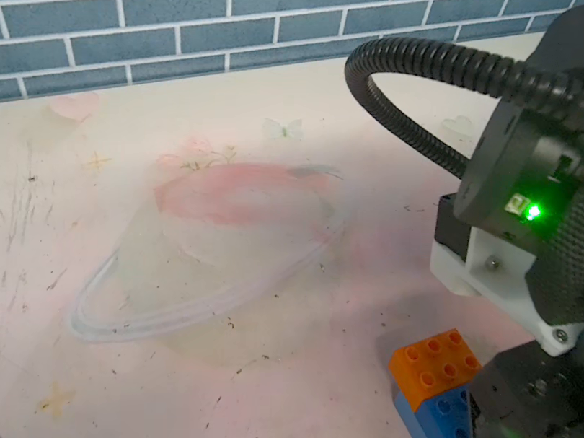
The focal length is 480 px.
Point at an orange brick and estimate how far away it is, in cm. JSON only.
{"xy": [435, 364], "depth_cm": 29.8}
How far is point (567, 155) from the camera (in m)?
0.12
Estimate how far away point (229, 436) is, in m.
0.30
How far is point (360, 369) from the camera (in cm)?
33.7
